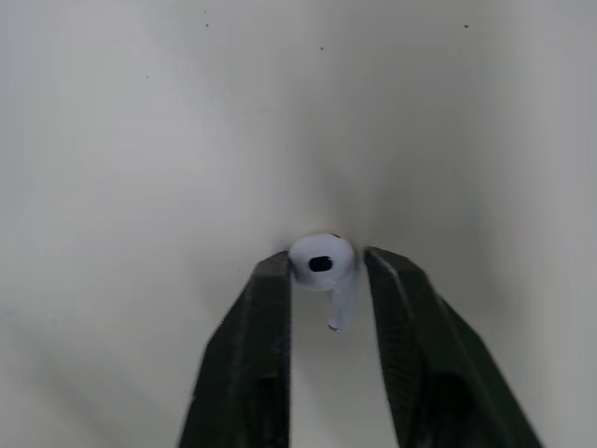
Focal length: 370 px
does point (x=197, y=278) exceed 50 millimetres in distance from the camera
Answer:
yes
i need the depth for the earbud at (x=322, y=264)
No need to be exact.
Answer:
99 millimetres
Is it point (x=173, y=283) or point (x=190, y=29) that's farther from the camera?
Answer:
point (x=173, y=283)
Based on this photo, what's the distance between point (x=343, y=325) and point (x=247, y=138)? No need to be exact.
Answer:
59 millimetres
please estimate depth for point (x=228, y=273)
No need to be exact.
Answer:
104 millimetres
